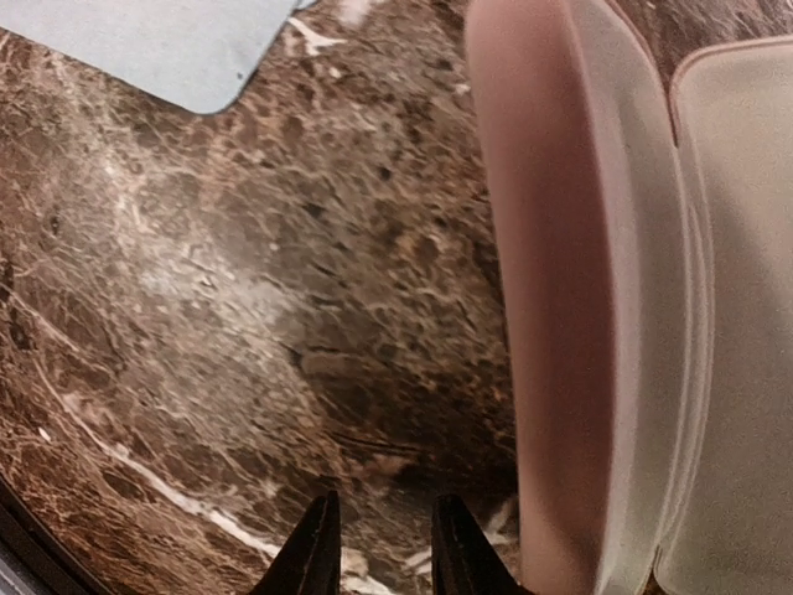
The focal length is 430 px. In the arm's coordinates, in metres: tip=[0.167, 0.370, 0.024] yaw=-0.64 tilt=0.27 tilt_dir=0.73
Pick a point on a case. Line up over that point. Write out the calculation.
Case: at (695, 160)
Where the gripper would land: (384, 488)
Offset right in the picture ~ 0.081 m
Offset up in the picture ~ 0.086 m
Picture right, in the arm's axes = (cos(yaw), sin(yaw)) = (cos(-0.64), sin(-0.64)) = (0.802, -0.597)
Picture up, in the arm's axes = (-sin(yaw), cos(yaw)) = (0.597, 0.802)
Move = offset right * picture right + offset up * picture up = 0.081 * (0.802, -0.597) + 0.086 * (0.597, 0.802) = (0.116, 0.021) m
Target = tip + move = (0.167, 0.370) + (0.116, 0.021) = (0.283, 0.391) m
Length of the move = sqrt(0.116**2 + 0.021**2) = 0.118 m
Lined up before the move (within 0.02 m)? 0.118 >= 0.02, so no
